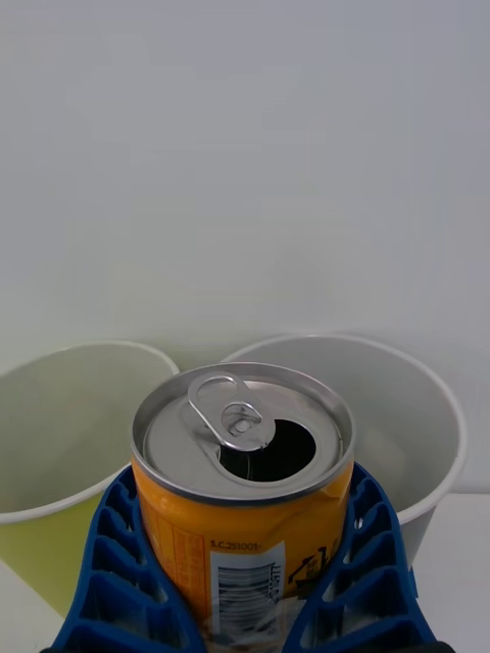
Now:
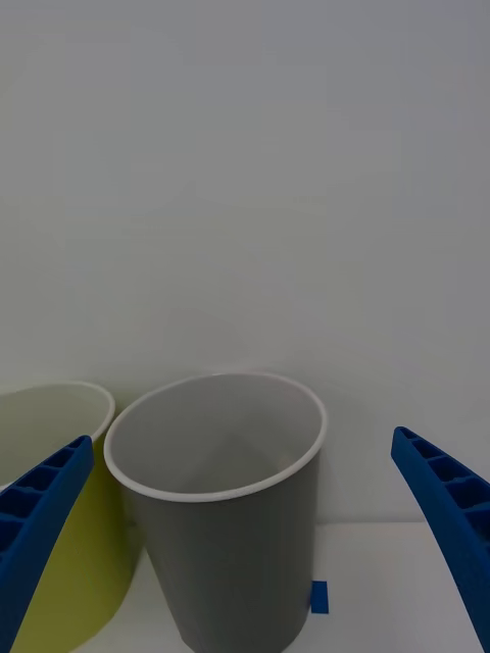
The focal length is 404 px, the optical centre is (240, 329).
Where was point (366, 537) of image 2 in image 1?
[450, 519]
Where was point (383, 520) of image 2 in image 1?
[463, 498]
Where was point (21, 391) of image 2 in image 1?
[63, 364]
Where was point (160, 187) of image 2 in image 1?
[243, 106]
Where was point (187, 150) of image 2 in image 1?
[286, 49]
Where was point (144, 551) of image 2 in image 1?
hidden
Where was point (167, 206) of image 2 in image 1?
[252, 134]
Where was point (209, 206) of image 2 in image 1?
[310, 135]
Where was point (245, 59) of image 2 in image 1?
out of view
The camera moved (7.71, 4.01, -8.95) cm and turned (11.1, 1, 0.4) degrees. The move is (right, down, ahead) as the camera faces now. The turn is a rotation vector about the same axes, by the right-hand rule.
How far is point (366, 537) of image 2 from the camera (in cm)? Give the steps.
Match in image 1: (450, 519)
Lens distortion: small
Without the rotation = (450, 519) rotated by (-11.1, -1, -0.4) degrees = (468, 621)
Disparity in x = 468 - 366 = 102 px
Pixels from centre = 468 - 240 = 228 px
Depth = (focal length · move right - pixels from centre · move ahead) / disparity = (404 · 7.71 - 228 · (-8.95)) / 102 = (3114.84 - (-2040.6)) / 102 = 5155.44 / 102 = 50.5 cm
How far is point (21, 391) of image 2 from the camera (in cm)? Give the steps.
Match in image 1: (63, 364)
Lens distortion: small
Without the rotation = (63, 364) rotated by (-11.1, -1, -0.4) degrees = (48, 447)
Disparity in y = 447 - 391 = 56 px
Pixels from centre = 447 - 329 = 118 px
Depth = (focal length · move down - pixels from centre · move ahead) / disparity = (404 · 4.01 - 118 · (-8.95)) / 56 = (1620.04 - (-1056.1)) / 56 = 2676.14 / 56 = 47.8 cm
